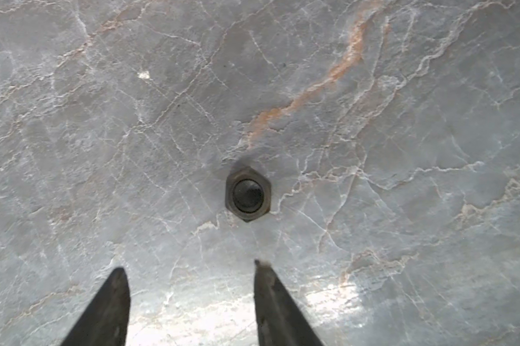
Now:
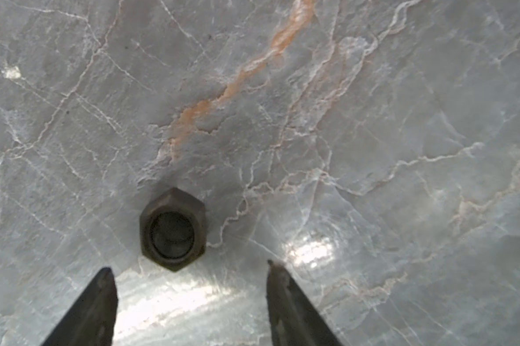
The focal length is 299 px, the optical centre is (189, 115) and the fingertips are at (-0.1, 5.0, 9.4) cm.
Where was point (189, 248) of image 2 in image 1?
[258, 207]
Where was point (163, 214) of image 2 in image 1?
[243, 181]
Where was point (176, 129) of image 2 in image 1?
[253, 125]
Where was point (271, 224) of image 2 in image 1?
[317, 202]
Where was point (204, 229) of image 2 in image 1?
[268, 198]
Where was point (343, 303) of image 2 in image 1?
[367, 269]
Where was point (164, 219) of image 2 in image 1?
[243, 184]
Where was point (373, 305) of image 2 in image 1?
[390, 274]
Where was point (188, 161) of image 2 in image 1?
[260, 149]
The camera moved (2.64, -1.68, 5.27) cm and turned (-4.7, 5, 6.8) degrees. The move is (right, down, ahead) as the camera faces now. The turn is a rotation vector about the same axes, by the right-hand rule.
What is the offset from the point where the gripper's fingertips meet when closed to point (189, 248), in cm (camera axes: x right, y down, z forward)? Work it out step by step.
Match in image 1: (258, 207)
Lens distortion: small
With the camera's turn undone = (258, 207) rotated by (4.7, -5, -6.8) degrees = (238, 173)
Disparity in y = 173 − 248 = -75 px
Pixels from centre = 173 − 115 = 58 px
Depth = (focal length × move down − pixels from centre × move ahead) / disparity = (299 × (-1.68) − 58 × 5.27) / (-75) = (-502.32 − 305.66) / (-75) = -807.98 / (-75) = 10.8 cm
Right of the camera ≈ 0.0 cm
Down from the camera ≈ 4.5 cm
From the fingertips = (right, down, depth) − fingertips = (0.0, 4.5, 10.8) − (-0.1, 5.0, 9.4) = (0.1, -0.5, 1.4) cm
Would the fingertips close on that exact spot? maybe
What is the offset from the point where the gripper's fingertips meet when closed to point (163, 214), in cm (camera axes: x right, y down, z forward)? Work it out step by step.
Match in image 1: (243, 181)
Lens distortion: small
With the camera's turn undone = (243, 181) rotated by (4.7, -5, -6.8) degrees = (222, 150)
Disparity in y = 150 − 214 = -64 px
Pixels from centre = 150 − 115 = 35 px
Depth = (focal length × move down − pixels from centre × move ahead) / disparity = (299 × (-1.68) − 35 × 5.27) / (-64) = (-502.32 − 184.45) / (-64) = -686.77 / (-64) = 10.7 cm
Right of the camera ≈ -0.9 cm
Down from the camera ≈ 3.3 cm
From the fingertips = (right, down, depth) − fingertips = (-0.9, 3.3, 10.7) − (-0.1, 5.0, 9.4) = (-0.8, -1.7, 1.3) cm
Would the fingertips close on that exact spot? no
